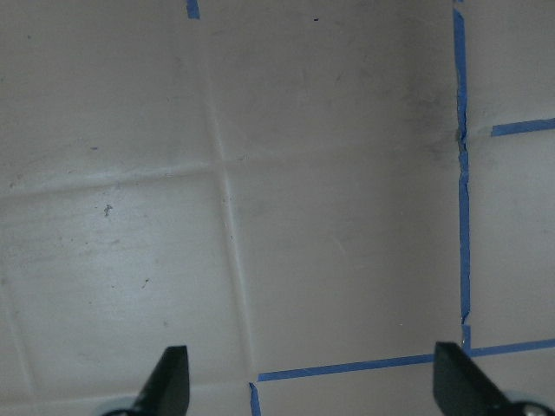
The estimated depth of the spot at pixel (55,354) from the camera is 17.6 inches.
In camera coordinates, the spot at pixel (273,69) has a depth of 15.0 inches.
As the crow flies, the spot at pixel (55,354) to the spot at pixel (273,69) is 15.3 inches.
